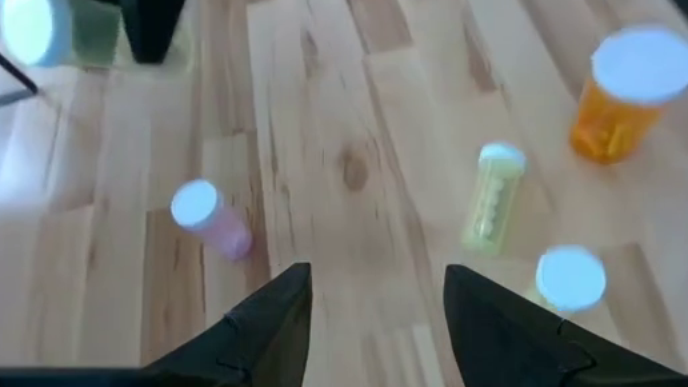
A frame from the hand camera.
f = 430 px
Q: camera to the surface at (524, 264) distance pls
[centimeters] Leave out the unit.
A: 24.1
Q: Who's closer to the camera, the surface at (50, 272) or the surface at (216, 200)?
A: surface at (216, 200)
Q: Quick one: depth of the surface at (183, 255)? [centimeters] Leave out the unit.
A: 28.5
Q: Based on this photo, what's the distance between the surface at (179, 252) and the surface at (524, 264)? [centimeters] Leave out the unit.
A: 21.7
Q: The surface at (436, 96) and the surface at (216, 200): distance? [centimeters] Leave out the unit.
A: 17.2
